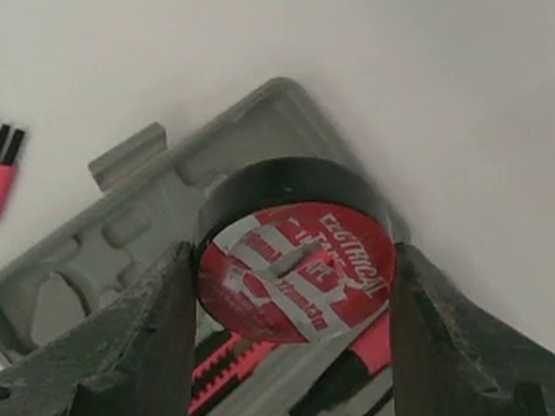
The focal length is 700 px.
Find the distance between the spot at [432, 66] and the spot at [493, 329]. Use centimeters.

Around 35.8 cm, point to point.

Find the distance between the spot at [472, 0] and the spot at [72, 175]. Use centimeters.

Around 28.1 cm, point to point.

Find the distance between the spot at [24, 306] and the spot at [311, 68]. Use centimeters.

Around 20.4 cm, point to point.

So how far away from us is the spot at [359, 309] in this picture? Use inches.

Approximately 4.1 in.

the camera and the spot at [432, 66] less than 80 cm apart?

yes

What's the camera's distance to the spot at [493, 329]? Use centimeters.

Its depth is about 10.0 cm.

